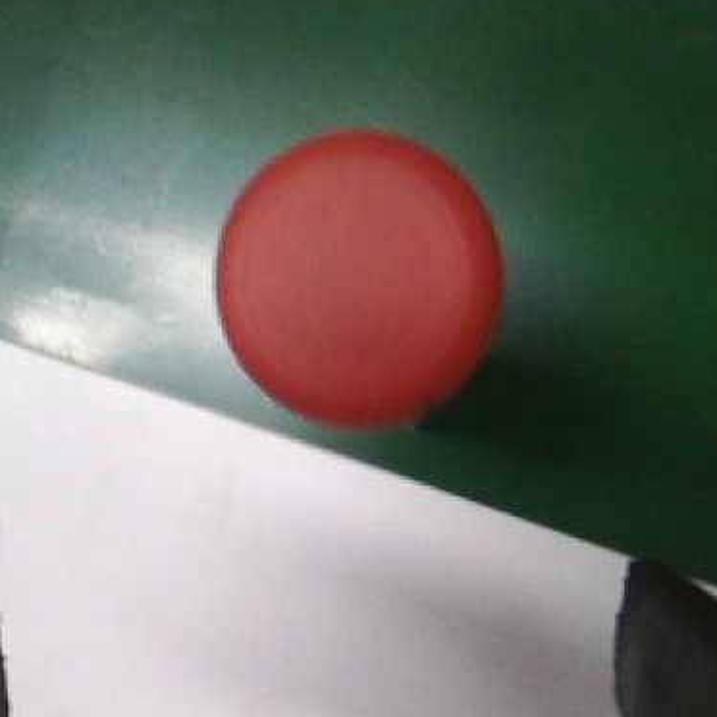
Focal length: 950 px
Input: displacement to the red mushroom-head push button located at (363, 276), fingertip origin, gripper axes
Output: Right by 0.3cm, up by 5.0cm, back by 1.3cm.
